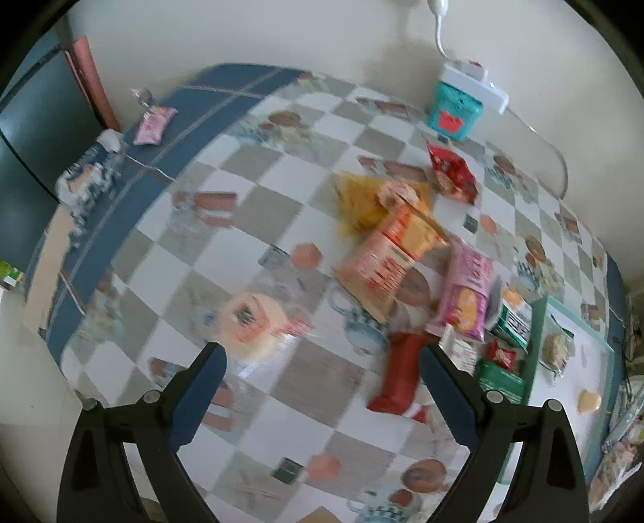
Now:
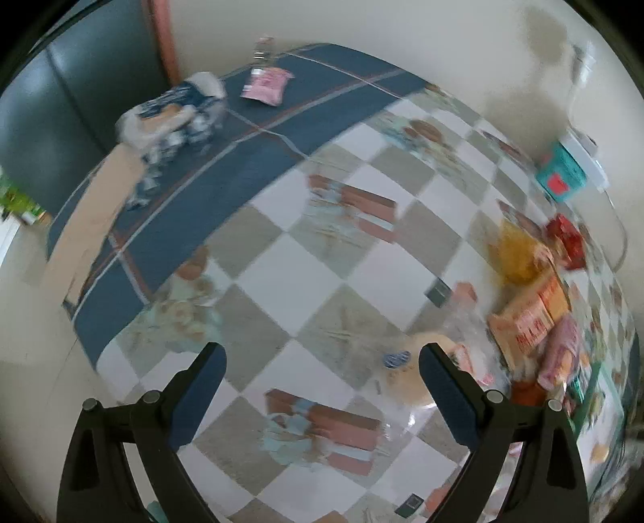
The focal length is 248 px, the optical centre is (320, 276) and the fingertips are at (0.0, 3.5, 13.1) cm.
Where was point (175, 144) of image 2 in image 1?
[86, 199]
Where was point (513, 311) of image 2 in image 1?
[356, 257]
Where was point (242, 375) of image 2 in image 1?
[135, 350]
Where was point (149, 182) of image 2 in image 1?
[79, 230]
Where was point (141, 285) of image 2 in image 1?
[79, 302]
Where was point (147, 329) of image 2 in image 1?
[85, 332]
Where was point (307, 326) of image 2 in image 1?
[168, 306]
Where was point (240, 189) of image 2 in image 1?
[129, 219]
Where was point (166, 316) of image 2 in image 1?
[94, 320]
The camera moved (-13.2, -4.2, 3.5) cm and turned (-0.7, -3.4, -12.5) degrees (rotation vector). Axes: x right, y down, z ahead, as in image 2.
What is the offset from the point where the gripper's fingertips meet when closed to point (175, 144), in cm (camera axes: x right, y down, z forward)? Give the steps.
In image 1: (86, 199)
Lens distortion: too large to triangulate
Depth ≈ 18.1 cm
Right of the camera ≈ -13.9 cm
Down from the camera ≈ -12.6 cm
Offset = (right, down, depth) - fingertips = (-13.9, -12.6, 18.1) - (0.0, 3.5, 13.1) = (-13.9, -16.1, 5.0) cm
Between the fingers? no
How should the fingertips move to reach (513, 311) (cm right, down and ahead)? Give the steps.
In image 1: (356, 257)
Lens distortion: too large to triangulate
Depth ≈ 17.5 cm
Right of the camera ≈ 17.8 cm
Down from the camera ≈ 3.2 cm
Offset = (right, down, depth) - fingertips = (17.8, 3.2, 17.5) - (0.0, 3.5, 13.1) = (17.8, -0.3, 4.4) cm
Between the fingers? no
